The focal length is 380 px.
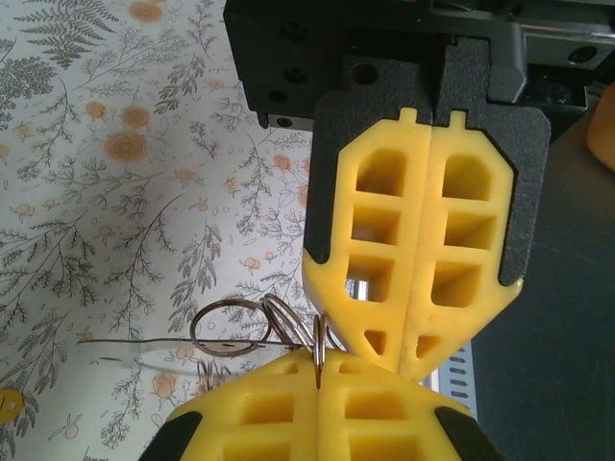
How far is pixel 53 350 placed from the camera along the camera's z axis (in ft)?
0.929

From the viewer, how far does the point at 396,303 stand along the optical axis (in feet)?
0.279

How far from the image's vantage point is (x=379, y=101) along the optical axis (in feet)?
0.281

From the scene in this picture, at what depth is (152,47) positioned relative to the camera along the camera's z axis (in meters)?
0.452

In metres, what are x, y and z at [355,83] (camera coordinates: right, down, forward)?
(0.010, -0.035, 0.088)

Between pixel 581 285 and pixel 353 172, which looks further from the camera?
pixel 581 285

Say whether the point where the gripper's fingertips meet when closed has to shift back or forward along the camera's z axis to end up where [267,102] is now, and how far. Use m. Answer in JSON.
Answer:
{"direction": "forward", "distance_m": 0.025}

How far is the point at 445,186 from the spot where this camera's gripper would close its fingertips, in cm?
5.6

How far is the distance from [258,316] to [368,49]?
0.281m

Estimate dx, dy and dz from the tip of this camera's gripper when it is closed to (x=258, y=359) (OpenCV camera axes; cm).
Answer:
(-4.6, 7.6, 22.8)

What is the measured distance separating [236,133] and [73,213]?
0.186 metres

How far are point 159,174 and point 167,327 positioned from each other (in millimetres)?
155

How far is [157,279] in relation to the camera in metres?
0.329

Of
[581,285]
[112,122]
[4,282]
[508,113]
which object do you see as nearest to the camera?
[508,113]

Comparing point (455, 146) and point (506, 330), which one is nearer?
point (455, 146)

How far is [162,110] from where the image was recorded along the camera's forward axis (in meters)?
0.413

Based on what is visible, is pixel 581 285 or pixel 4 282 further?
pixel 581 285

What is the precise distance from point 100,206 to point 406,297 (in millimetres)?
340

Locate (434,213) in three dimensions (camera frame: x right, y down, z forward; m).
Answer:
(0.028, -0.004, 0.084)

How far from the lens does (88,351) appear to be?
28.9 centimetres

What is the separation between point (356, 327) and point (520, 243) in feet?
0.137

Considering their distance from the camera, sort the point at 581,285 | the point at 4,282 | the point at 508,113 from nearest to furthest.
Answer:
the point at 508,113 → the point at 4,282 → the point at 581,285

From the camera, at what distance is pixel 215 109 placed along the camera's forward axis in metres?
0.435

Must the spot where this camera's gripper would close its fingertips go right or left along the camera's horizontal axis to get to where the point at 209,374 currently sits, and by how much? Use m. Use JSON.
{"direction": "left", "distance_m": 0.085}

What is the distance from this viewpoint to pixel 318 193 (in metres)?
0.085

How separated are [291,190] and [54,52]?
0.996 feet

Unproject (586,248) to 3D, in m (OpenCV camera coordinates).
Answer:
(0.372, 0.023, 0.500)
